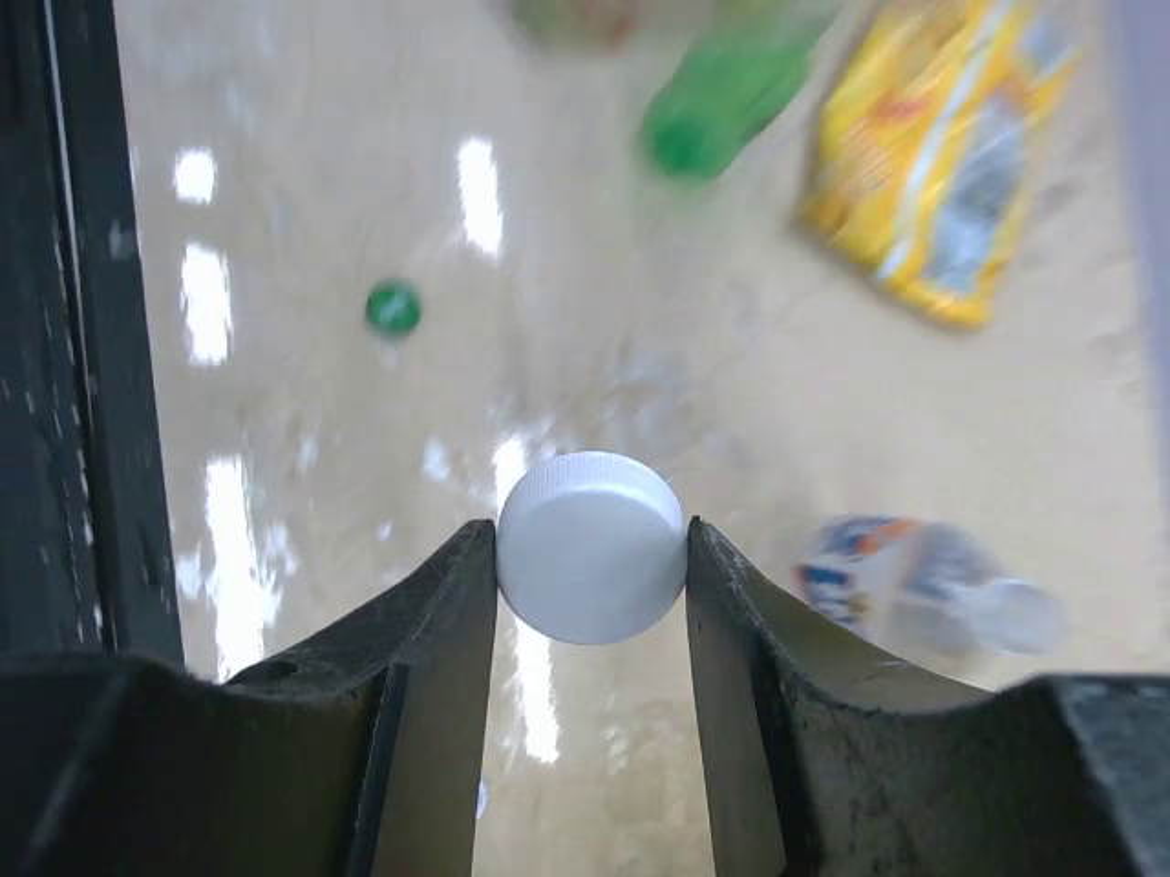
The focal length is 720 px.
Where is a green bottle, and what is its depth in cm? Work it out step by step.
Location: (723, 101)
Edges: (693, 42), (781, 110)
Apparent size = √((781 - 693)² + (110 - 42)²) = 111 px
Real size ≈ 5.8 cm
Depth = focal length × real size / apparent size = 720 × 5.8 / 111 = 37.6 cm
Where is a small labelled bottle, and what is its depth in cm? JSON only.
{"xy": [914, 569], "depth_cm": 32.0}
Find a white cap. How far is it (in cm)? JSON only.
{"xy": [589, 545], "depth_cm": 13.7}
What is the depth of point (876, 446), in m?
0.496
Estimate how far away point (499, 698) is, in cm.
41.7
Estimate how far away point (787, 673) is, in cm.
7.3
